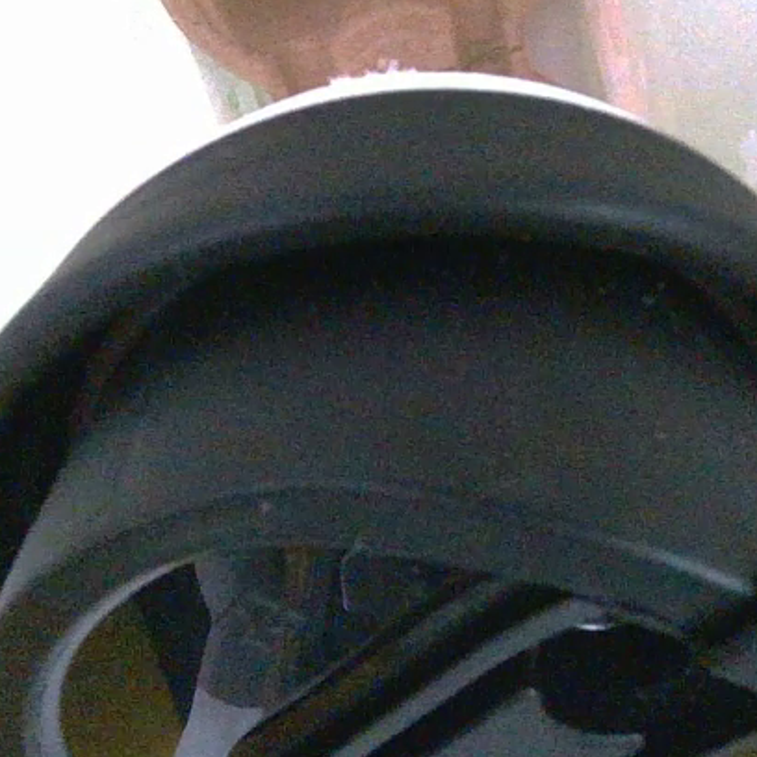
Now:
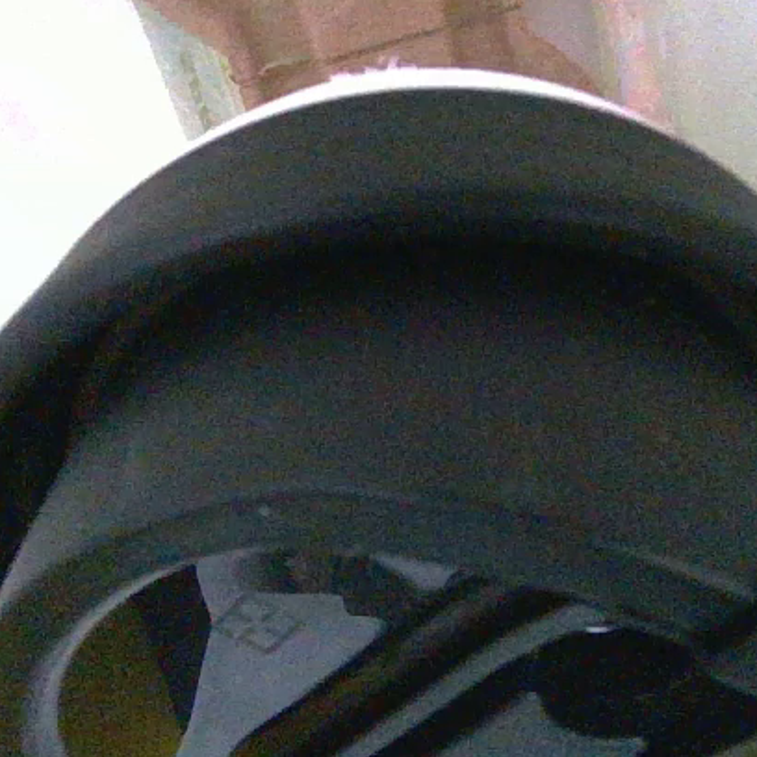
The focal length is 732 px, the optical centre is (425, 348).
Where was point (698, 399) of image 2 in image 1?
on the gripper
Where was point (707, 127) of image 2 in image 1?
hidden
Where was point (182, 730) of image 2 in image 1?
moved
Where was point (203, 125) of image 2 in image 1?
hidden
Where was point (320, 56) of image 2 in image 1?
hidden
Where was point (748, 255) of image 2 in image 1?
on the gripper
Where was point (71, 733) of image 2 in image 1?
on the gripper
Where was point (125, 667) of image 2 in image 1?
on the gripper
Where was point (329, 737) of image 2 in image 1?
on the gripper
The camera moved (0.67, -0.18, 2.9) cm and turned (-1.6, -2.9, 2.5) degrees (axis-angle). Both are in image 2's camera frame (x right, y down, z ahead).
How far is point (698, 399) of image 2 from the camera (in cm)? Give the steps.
In image 1: it moves with the camera, so can't triangulate
Depth: about 5.8 cm
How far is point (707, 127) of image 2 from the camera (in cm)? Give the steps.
In image 1: hidden, so can't triangulate
Depth: about 22.0 cm
